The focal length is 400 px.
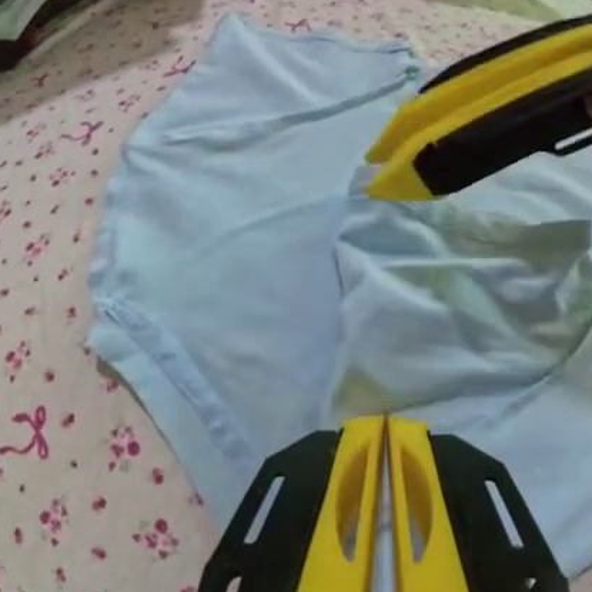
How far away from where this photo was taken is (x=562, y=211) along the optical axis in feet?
0.753

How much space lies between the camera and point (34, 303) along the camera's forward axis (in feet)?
0.632

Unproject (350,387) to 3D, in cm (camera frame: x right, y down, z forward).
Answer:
(2.2, 3.8, 16.5)

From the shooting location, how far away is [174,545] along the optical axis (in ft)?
0.453

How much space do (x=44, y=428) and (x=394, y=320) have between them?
0.165 metres

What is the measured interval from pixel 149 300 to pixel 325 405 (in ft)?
0.306

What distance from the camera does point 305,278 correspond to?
0.193m

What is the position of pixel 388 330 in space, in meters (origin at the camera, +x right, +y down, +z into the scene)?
(0.040, 0.014, 0.173)

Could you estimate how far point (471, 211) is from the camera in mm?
219

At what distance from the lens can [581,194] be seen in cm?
23.8

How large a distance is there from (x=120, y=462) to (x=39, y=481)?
0.140 feet

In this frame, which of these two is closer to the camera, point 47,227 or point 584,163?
point 47,227

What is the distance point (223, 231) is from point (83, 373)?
9.3 centimetres

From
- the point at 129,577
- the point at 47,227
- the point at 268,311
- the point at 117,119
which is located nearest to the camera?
the point at 129,577

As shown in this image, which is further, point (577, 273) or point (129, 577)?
point (577, 273)

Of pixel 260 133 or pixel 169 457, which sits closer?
pixel 169 457

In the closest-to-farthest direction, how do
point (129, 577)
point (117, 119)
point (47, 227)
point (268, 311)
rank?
point (129, 577) → point (268, 311) → point (47, 227) → point (117, 119)

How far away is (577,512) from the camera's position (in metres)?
0.133

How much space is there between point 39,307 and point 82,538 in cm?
11.4

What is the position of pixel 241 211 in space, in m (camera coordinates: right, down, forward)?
(-0.029, -0.044, 0.215)

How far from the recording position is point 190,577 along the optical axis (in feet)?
0.434

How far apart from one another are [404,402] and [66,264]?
7.26 inches

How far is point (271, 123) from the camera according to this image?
0.831 ft
